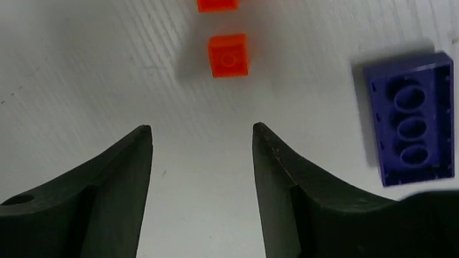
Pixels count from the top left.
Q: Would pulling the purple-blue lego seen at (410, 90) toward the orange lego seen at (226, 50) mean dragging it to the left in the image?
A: Yes
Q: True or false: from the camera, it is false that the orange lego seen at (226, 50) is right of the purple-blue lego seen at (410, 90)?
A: True
